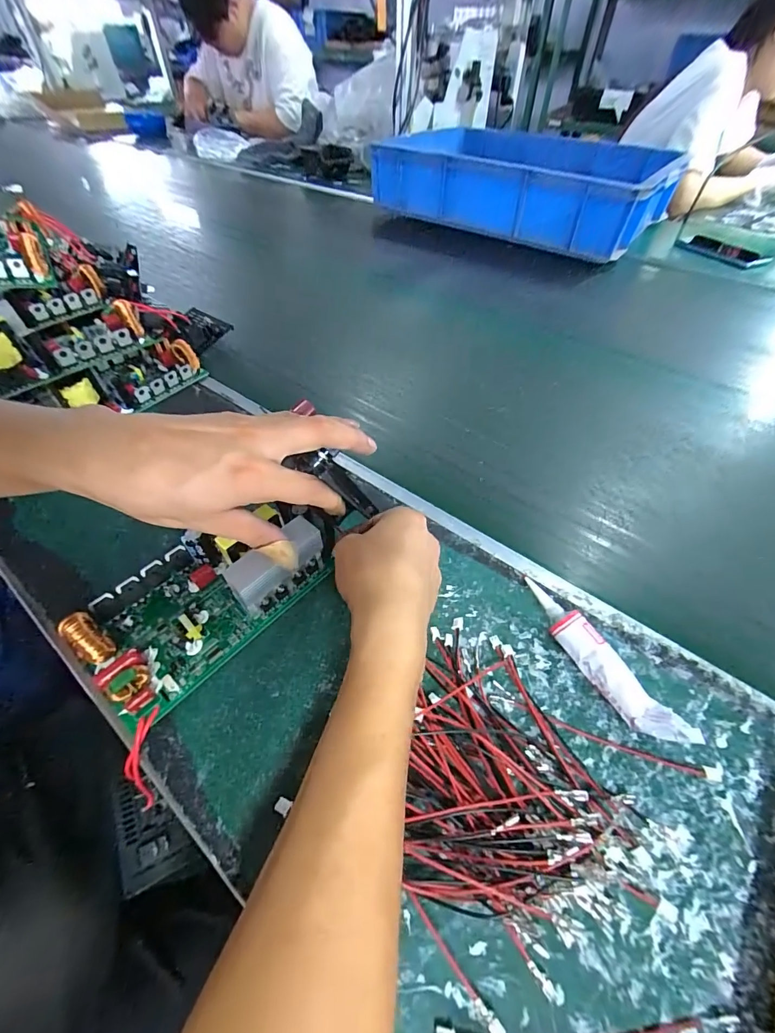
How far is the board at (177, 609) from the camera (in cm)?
30.0
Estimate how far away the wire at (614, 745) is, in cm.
25.5
